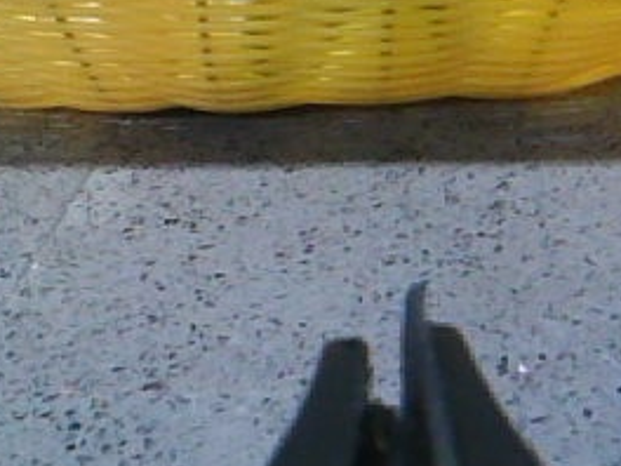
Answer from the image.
Seen from the camera, the spot at (158, 107) lies at a depth of 12.8 in.
Measured from the camera, the spot at (462, 300) is 10.0 in away.
Between the yellow basket at (335, 17) and the spot at (528, 368), the lens is nearest to the spot at (528, 368).
Relative to the camera, the spot at (586, 8) sits at a depth of 10.6 in.
The spot at (403, 158) sits 12.0 in from the camera.
